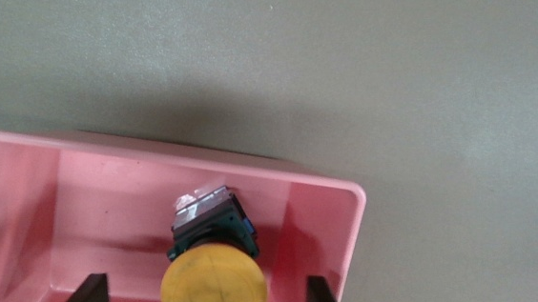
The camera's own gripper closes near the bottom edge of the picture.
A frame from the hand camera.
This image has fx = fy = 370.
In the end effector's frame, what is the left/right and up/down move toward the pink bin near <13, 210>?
Left by 8 cm, then up by 4 cm

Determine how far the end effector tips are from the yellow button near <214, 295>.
3 cm

